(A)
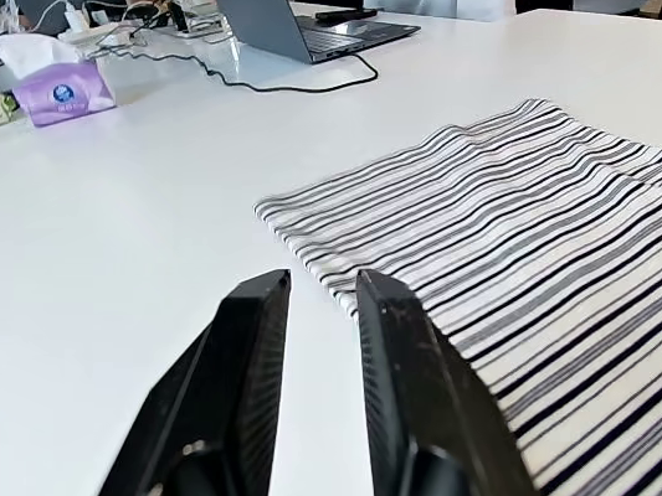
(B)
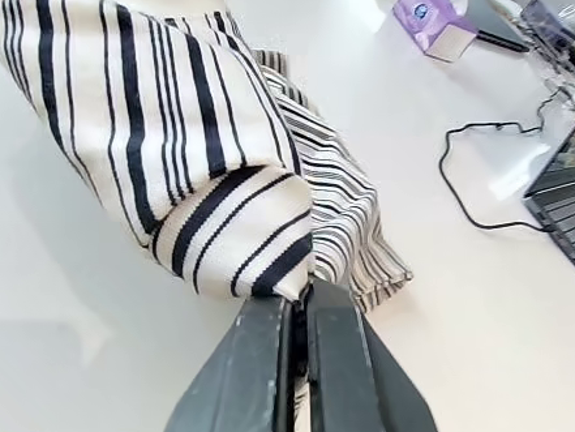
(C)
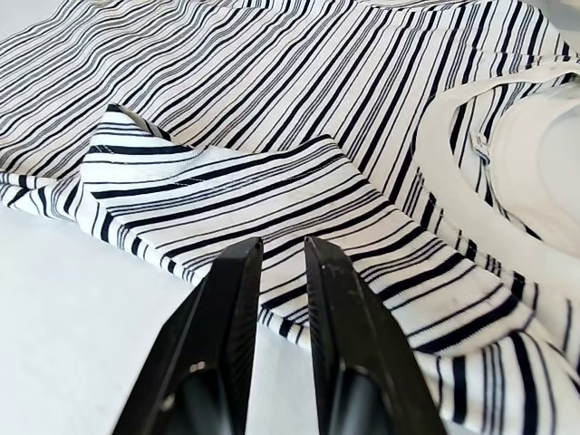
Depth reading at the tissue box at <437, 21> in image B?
It's 26.1 inches away.
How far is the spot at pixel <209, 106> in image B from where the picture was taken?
It's about 4.8 inches away.
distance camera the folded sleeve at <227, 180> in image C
It's about 5.9 inches away.
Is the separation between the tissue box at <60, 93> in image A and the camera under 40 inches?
Yes
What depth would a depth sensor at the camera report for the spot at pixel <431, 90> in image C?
It's 8.0 inches away.
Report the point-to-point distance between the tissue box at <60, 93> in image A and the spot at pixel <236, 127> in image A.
approx 11.8 inches
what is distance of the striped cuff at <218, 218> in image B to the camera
4.1 inches.
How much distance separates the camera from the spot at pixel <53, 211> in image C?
The camera is 6.2 inches from the spot at pixel <53, 211> in image C.
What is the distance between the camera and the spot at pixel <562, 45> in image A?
22.1 inches from the camera.
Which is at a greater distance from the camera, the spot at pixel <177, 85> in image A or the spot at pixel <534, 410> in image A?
My answer is the spot at pixel <177, 85> in image A.
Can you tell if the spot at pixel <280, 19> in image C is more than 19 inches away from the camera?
No
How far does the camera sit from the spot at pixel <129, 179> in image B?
The spot at pixel <129, 179> in image B sits about 4.5 inches away.
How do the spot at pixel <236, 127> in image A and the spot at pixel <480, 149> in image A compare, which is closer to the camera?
The closer one is the spot at pixel <480, 149> in image A.
